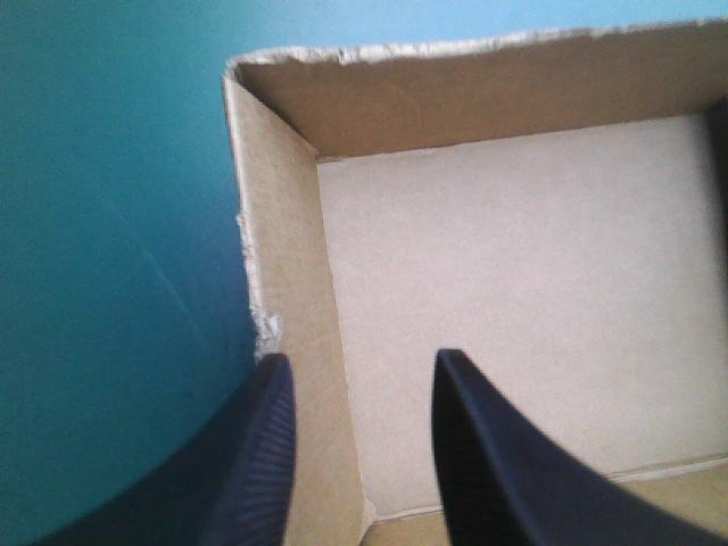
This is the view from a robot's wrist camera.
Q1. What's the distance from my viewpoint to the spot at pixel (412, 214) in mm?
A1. 278mm

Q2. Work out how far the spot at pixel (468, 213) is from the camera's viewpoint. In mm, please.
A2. 282mm

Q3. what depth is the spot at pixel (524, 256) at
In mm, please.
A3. 285mm

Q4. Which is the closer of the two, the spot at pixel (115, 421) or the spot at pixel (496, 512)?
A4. The spot at pixel (496, 512)

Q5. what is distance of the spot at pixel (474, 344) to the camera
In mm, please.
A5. 279mm

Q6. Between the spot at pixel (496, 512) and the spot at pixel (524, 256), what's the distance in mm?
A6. 224mm

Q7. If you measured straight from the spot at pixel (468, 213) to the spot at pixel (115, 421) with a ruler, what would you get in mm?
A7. 196mm

